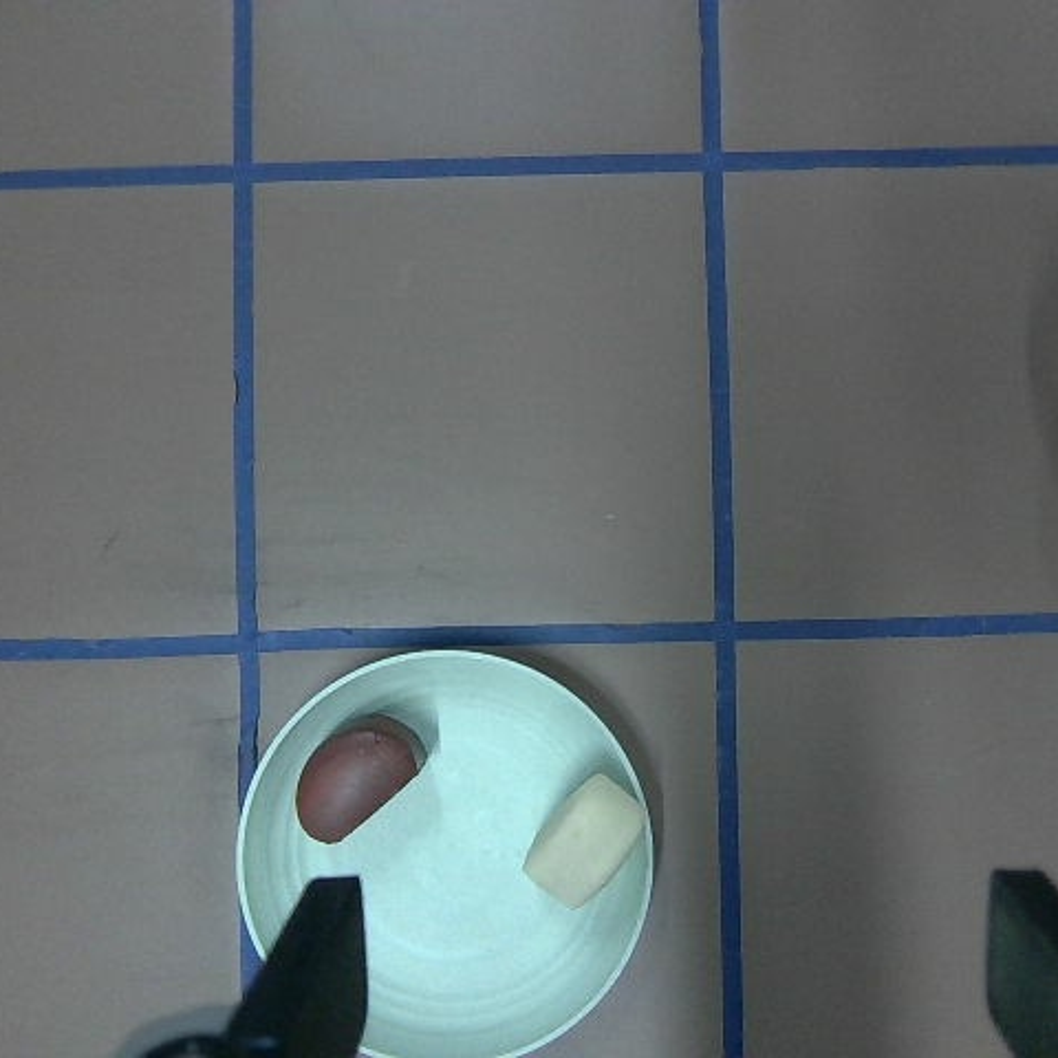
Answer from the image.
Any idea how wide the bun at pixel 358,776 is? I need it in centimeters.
4.0 cm
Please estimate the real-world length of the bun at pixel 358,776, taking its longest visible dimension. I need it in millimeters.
63 mm
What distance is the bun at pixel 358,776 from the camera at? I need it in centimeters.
47.5 cm
